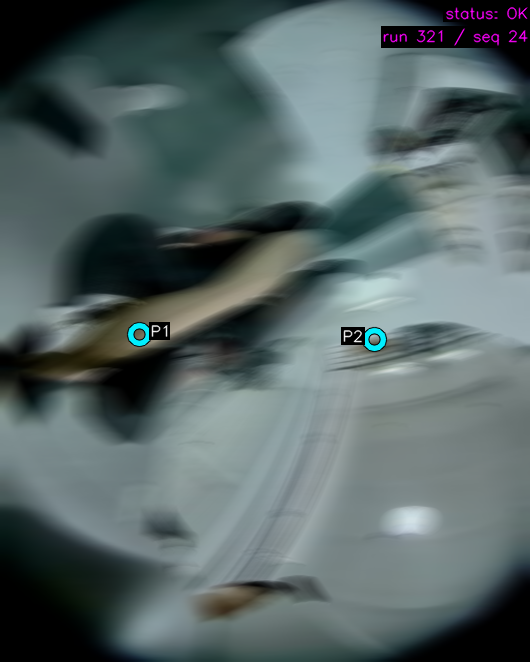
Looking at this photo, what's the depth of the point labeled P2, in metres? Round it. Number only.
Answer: 3.3
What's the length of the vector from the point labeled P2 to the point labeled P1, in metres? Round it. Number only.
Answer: 4.3
